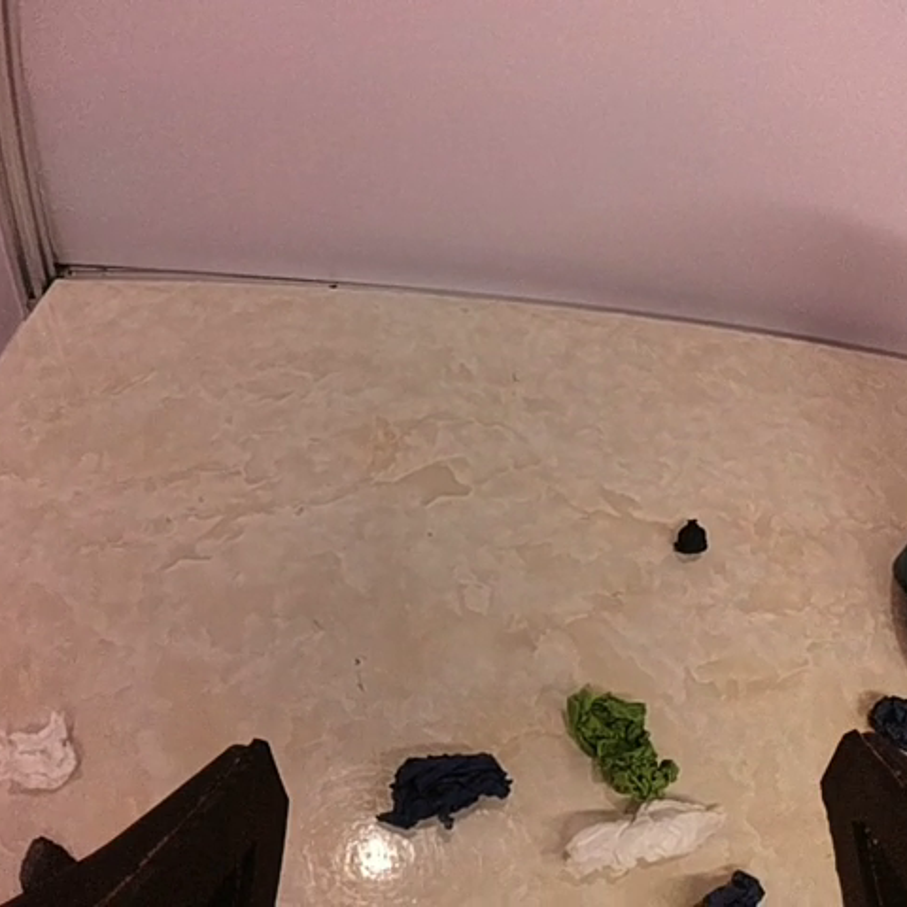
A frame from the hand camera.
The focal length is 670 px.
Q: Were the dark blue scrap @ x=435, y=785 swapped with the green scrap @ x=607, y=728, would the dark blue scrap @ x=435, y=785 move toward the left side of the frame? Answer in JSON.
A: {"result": "no"}
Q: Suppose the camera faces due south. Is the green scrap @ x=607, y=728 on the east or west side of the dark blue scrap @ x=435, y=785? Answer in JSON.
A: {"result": "west"}
